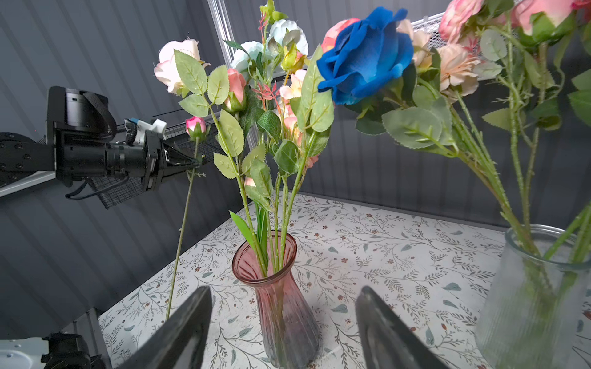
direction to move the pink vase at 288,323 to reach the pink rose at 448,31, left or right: right
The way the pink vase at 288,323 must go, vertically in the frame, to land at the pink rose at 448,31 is up.
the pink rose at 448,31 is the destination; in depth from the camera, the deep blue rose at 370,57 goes farther
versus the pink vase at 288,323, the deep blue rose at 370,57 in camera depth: closer
